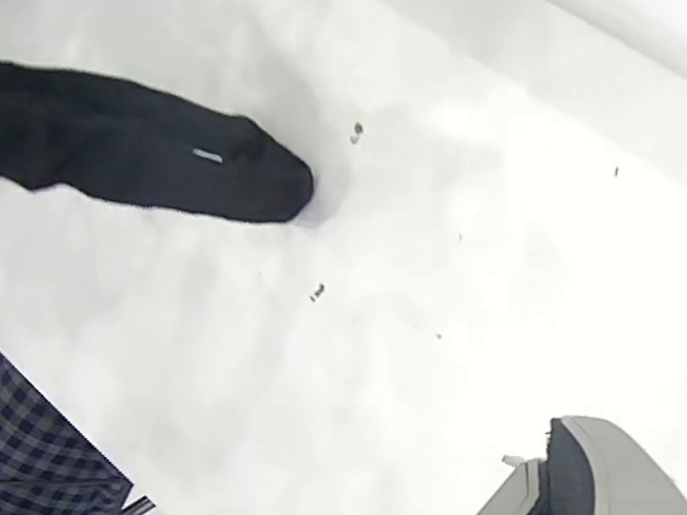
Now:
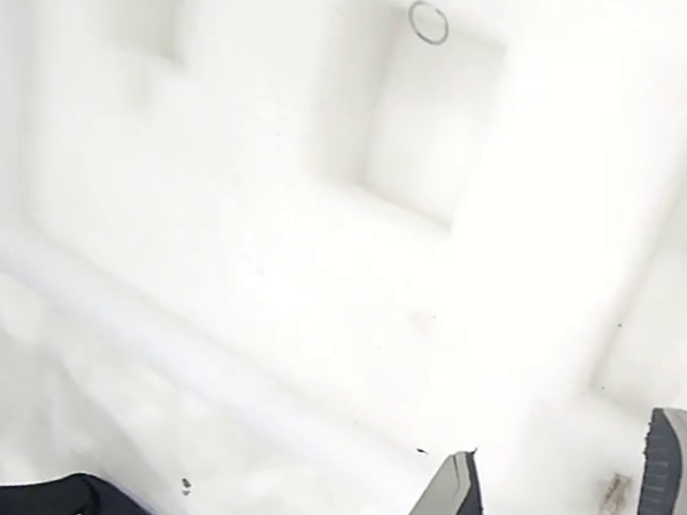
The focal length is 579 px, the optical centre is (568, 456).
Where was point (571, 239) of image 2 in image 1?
out of view
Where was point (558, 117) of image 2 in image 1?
out of view
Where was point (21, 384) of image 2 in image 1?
[200, 41]
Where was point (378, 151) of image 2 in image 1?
out of view
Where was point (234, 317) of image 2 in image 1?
out of view
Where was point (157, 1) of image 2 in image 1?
out of view
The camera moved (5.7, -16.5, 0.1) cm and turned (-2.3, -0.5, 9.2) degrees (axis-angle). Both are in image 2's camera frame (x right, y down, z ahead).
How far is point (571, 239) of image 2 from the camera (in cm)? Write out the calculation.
Same point in image 1: out of view, so can't triangulate
Depth ~ 15.2 cm
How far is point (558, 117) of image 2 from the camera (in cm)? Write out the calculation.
Same point in image 1: out of view, so can't triangulate
Depth ~ 14.4 cm
